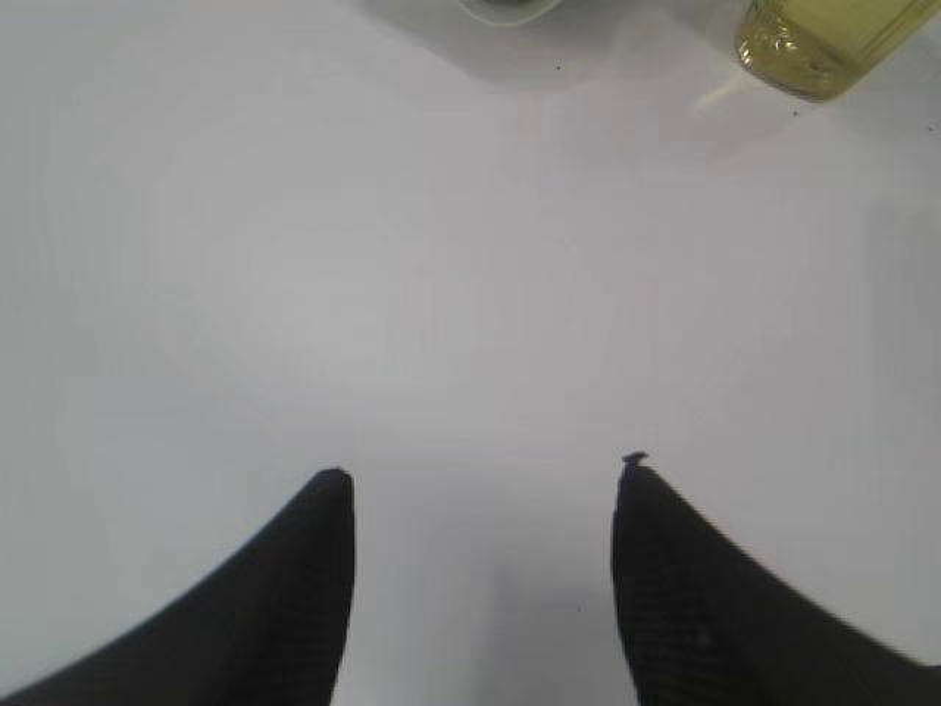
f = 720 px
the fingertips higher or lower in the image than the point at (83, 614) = higher
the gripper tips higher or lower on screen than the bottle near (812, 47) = lower
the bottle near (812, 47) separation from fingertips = 301 mm
